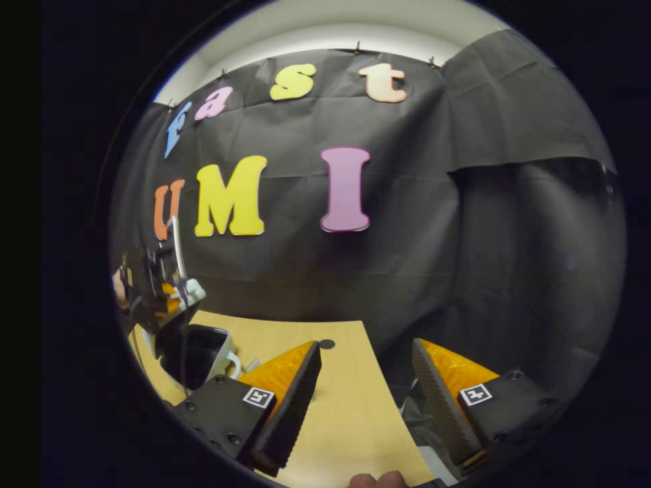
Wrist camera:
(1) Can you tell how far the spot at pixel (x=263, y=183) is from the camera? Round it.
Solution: 0.75 m
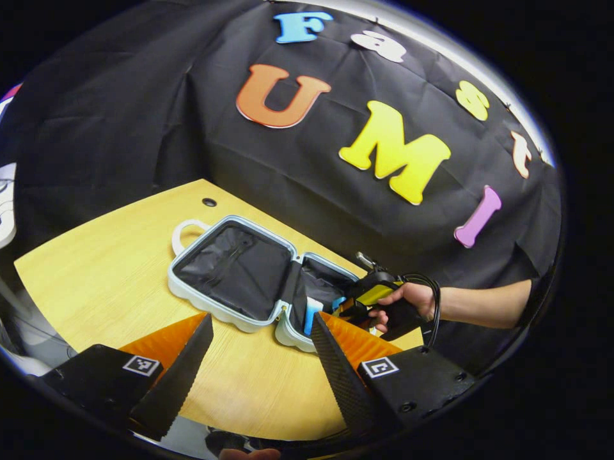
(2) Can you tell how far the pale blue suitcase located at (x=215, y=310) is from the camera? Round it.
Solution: 0.32 m
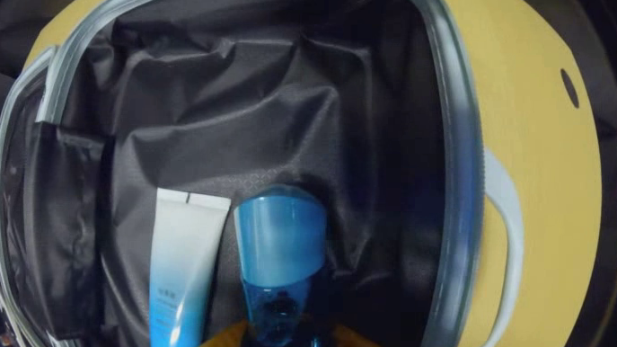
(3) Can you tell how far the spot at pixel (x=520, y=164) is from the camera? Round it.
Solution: 0.20 m
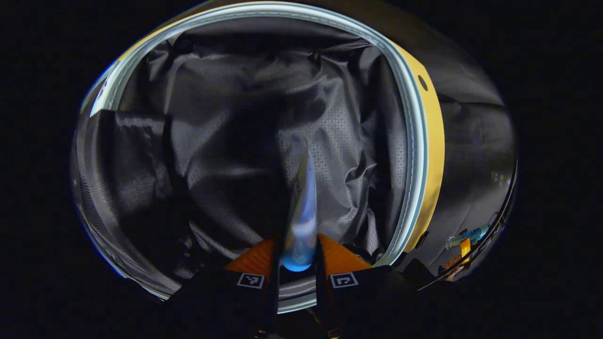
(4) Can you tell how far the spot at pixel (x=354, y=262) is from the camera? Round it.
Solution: 0.08 m
